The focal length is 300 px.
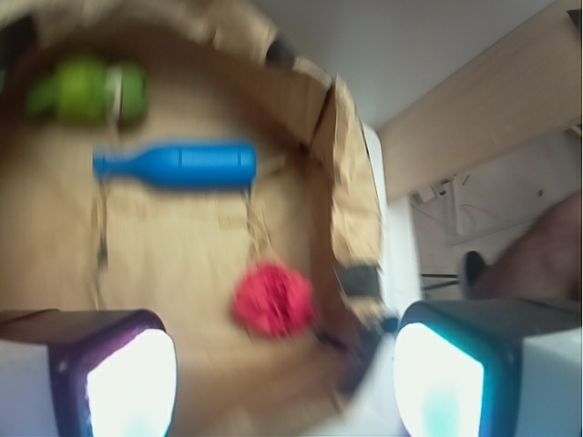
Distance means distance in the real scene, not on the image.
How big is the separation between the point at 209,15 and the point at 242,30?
25mm

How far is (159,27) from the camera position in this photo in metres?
0.185

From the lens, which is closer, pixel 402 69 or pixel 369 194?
pixel 369 194

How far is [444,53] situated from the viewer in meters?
0.211

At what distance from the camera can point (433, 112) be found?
243 mm

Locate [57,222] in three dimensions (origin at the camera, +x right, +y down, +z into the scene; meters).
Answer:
(-0.149, 0.000, 0.196)

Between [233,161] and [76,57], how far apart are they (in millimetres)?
123

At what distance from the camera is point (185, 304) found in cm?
21.5

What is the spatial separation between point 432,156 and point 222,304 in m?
0.205

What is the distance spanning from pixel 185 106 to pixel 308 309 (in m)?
0.186

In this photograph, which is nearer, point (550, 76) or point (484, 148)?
point (550, 76)

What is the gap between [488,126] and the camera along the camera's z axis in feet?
0.661

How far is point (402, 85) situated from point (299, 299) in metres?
0.194

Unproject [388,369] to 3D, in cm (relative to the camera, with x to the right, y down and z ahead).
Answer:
(9.9, 13.0, 26.1)

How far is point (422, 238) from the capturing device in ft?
3.426

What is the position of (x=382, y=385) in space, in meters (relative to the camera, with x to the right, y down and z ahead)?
(0.092, 0.143, 0.256)

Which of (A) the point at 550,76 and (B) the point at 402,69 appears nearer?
(A) the point at 550,76

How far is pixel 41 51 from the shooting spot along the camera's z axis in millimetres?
163

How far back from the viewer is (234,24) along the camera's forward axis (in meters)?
0.177

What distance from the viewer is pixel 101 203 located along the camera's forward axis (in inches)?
8.19

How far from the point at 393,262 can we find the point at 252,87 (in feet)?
0.668
